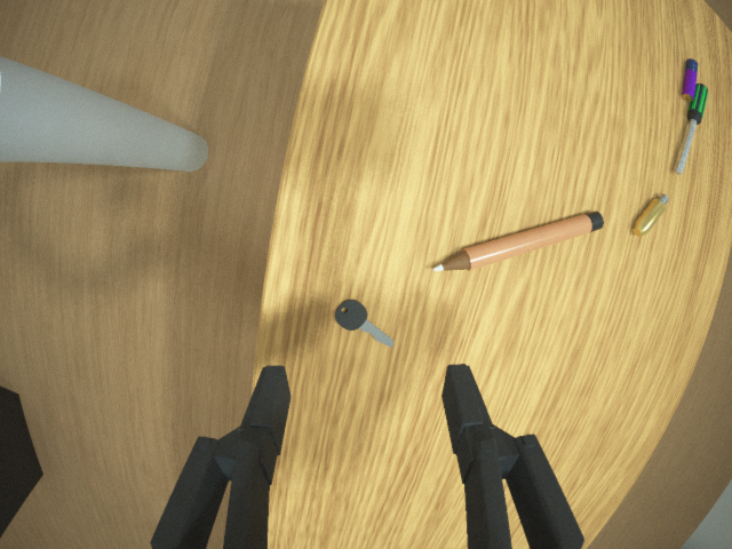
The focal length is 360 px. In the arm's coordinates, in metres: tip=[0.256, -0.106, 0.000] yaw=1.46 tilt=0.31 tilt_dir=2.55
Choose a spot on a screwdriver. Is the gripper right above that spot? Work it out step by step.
Screwdriver: at (693, 119)
Where the gripper would land: (343, 305)
Gap right in the picture ≈ 0.348 m
Gap up in the picture ≈ 0.170 m
Picture right, in the arm's axes = (cos(yaw), sin(yaw)) = (cos(1.46), sin(1.46)) = (0.111, 0.994)
Picture up, in the arm's axes = (-sin(yaw), cos(yaw)) = (-0.994, 0.111)
Move = gap right · picture right + gap up · picture up = 0.348 · (0.111, 0.994) + 0.170 · (-0.994, 0.111) = (-0.130, 0.365) m
New position = tip + move = (0.256, -0.106) + (-0.130, 0.365) = (0.126, 0.259) m
Length of the move = √((-0.130)² + 0.365²) = 0.387 m
Lined up (within 0.02 m)? 0.387 ≥ 0.02, so no
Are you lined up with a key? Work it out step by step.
Key: at (359, 320)
Where the gripper would land: (343, 305)
Gap right in the picture ≈ 0.010 m
Gap up in the picture ≈ -0.011 m
Picture right, in the arm's axes = (cos(yaw), sin(yaw)) = (cos(1.46), sin(1.46)) = (0.111, 0.994)
Picture up, in the arm's axes = (-sin(yaw), cos(yaw)) = (-0.994, 0.111)
Move = gap right · picture right + gap up · picture up = 0.010 · (0.111, 0.994) + (-0.011) · (-0.994, 0.111) = (0.012, 0.009) m
New position = tip + move = (0.256, -0.106) + (0.012, 0.009) = (0.268, -0.097) m
Length of the move = √(0.012² + 0.009²) = 0.015 m
Lined up (within 0.02 m)? 0.015 < 0.02, so yes
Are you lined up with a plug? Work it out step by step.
Plug: at (650, 215)
Where the gripper would land: (343, 305)
Gap right in the picture ≈ 0.265 m
Gap up in the picture ≈ 0.066 m
Picture right, in the arm's axes = (cos(yaw), sin(yaw)) = (cos(1.46), sin(1.46)) = (0.111, 0.994)
Picture up, in the arm's axes = (-sin(yaw), cos(yaw)) = (-0.994, 0.111)
Move = gap right · picture right + gap up · picture up = 0.265 · (0.111, 0.994) + 0.066 · (-0.994, 0.111) = (-0.036, 0.271) m
New position = tip + move = (0.256, -0.106) + (-0.036, 0.271) = (0.220, 0.165) m
Length of the move = √((-0.036)² + 0.271²) = 0.273 m
Lined up (within 0.02 m)? 0.273 ≥ 0.02, so no
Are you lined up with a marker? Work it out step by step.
Marker: at (523, 243)
Where the gripper would land: (343, 305)
Gap right in the picture ≈ 0.121 m
Gap up in the picture ≈ 0.041 m
Picture right, in the arm's axes = (cos(yaw), sin(yaw)) = (cos(1.46), sin(1.46)) = (0.111, 0.994)
Picture up, in the arm's axes = (-sin(yaw), cos(yaw)) = (-0.994, 0.111)
Move = gap right · picture right + gap up · picture up = 0.121 · (0.111, 0.994) + 0.041 · (-0.994, 0.111) = (-0.027, 0.125) m
New position = tip + move = (0.256, -0.106) + (-0.027, 0.125) = (0.229, 0.019) m
Length of the move = √((-0.027)² + 0.125²) = 0.128 m
Lined up (within 0.02 m)? 0.128 ≥ 0.02, so no
